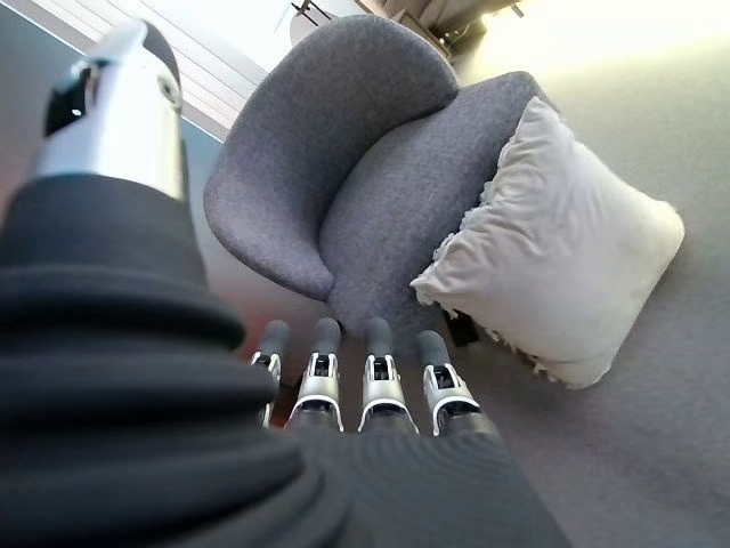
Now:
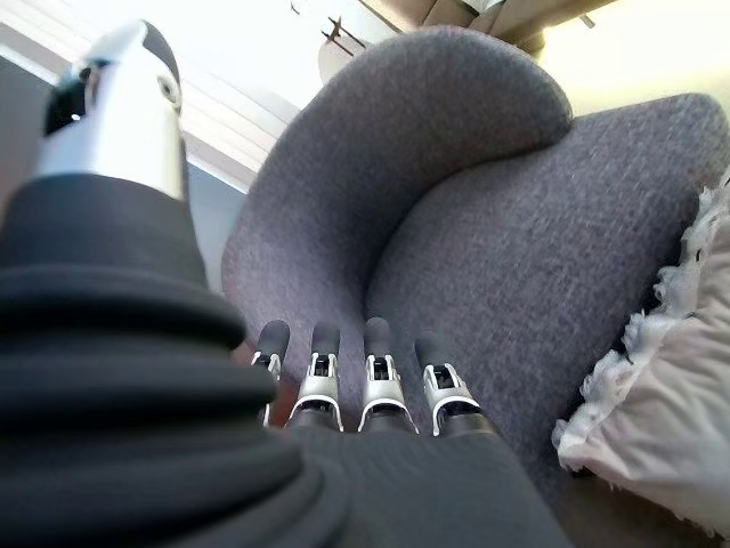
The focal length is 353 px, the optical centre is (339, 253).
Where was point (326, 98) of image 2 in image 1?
[289, 65]
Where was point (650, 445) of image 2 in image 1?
[455, 272]
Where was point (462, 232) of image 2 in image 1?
[385, 172]
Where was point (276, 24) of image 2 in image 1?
out of view
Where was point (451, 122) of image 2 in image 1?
[381, 88]
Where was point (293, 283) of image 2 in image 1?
[261, 212]
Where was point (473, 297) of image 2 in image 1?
[383, 211]
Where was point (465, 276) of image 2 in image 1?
[381, 200]
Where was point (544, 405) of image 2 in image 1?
[410, 264]
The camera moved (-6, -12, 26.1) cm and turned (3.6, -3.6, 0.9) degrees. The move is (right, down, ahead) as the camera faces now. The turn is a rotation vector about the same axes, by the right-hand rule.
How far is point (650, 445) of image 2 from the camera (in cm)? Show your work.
In image 1: (455, 272)
Lens distortion: too large to triangulate
Depth ≈ 36.3 cm
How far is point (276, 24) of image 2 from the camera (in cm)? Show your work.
In image 1: out of view, so can't triangulate
Depth ≈ 155.1 cm
